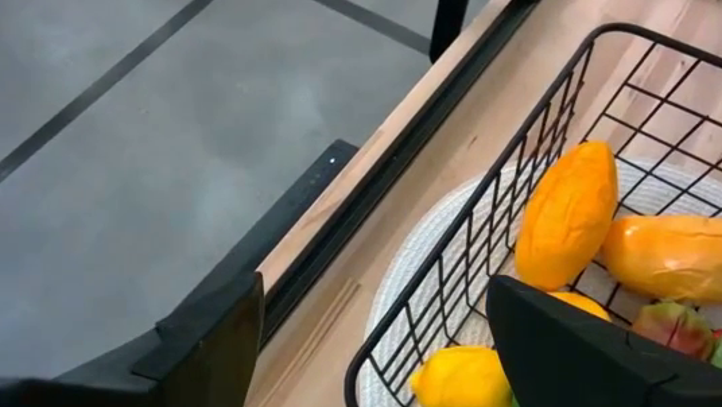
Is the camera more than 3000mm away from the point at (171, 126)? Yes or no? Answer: no
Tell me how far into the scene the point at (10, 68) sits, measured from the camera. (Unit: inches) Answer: About 61.5in.
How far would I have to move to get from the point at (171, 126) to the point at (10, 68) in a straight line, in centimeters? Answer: The distance is about 72.3cm.
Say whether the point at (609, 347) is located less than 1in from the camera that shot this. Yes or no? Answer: no
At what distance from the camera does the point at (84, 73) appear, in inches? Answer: I'd estimate 60.8in.
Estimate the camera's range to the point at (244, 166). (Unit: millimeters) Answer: About 1353mm from the camera.
